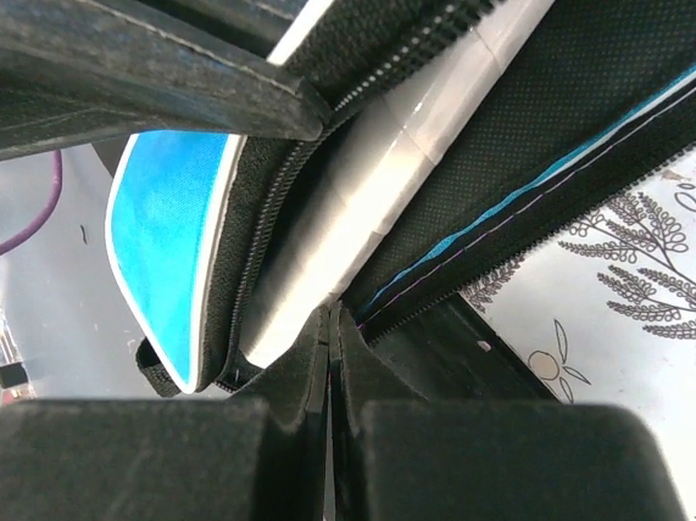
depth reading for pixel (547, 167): 12.4 cm
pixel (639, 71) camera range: 10.8 cm
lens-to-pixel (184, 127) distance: 7.5 cm
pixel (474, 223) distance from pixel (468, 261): 1.1 cm
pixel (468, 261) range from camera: 14.2 cm
